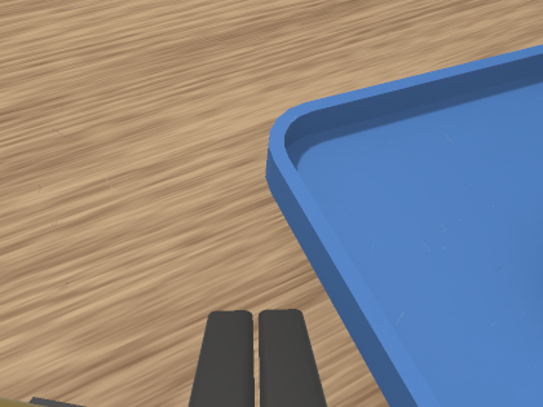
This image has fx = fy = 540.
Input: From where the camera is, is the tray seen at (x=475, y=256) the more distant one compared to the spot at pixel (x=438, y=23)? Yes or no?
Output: no
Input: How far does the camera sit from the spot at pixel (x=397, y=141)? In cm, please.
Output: around 16.7 centimetres
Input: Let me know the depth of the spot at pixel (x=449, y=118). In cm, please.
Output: around 17.6 centimetres
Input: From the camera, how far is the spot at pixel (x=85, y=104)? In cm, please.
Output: around 17.1 centimetres
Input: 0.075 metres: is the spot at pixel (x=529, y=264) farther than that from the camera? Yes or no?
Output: yes
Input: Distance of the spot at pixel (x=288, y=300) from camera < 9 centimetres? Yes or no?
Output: no
